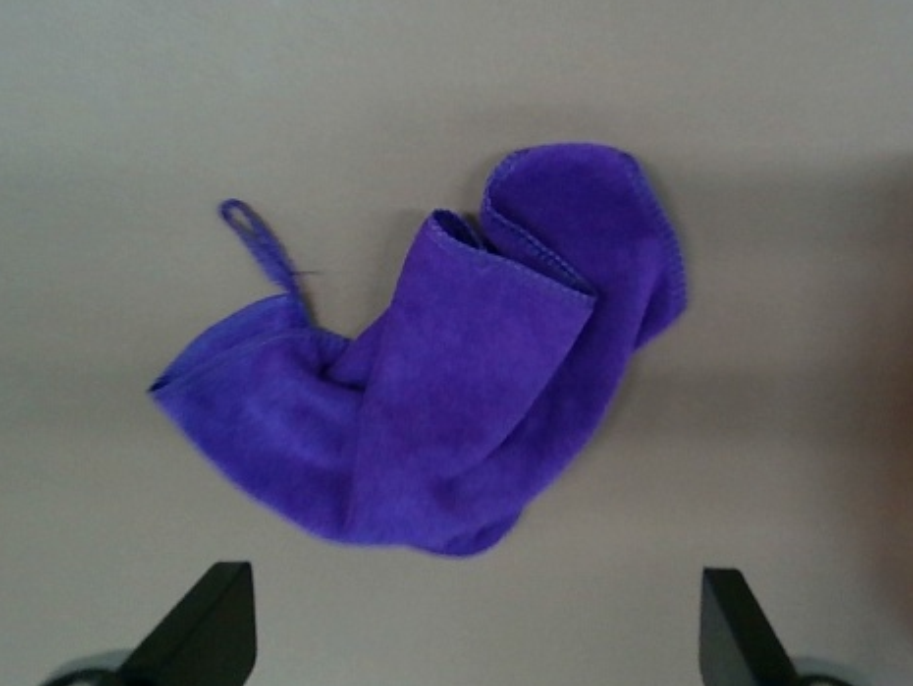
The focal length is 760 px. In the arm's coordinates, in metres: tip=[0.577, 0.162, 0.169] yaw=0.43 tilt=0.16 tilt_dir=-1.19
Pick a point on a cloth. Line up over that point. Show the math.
Cloth: at (415, 431)
Going straight down, the gripper lands at: (506, 355)
Offset right in the image ≈ -0.037 m
Offset up in the image ≈ -0.030 m
Image right, in the arm's axes = (cos(yaw), sin(yaw)) = (cos(0.43), sin(0.43)) = (0.909, 0.417)
Image up, in the arm's axes = (-sin(yaw), cos(yaw)) = (-0.417, 0.909)
Move = offset right × image right + offset up × image up = -0.037 × (0.909, 0.417) + (-0.030) × (-0.417, 0.909) = (-0.021, -0.043) m
New position = tip + move = (0.577, 0.162) + (-0.021, -0.043) = (0.556, 0.119) m
Distance to move = √((-0.021)² + (-0.043)²) = 0.048 m
Lined up already (within 0.02 m)? 0.048 ≥ 0.02, so no
